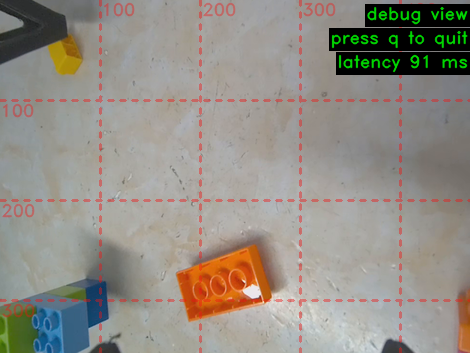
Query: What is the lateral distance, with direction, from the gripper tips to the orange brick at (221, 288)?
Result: 0.8 inches left
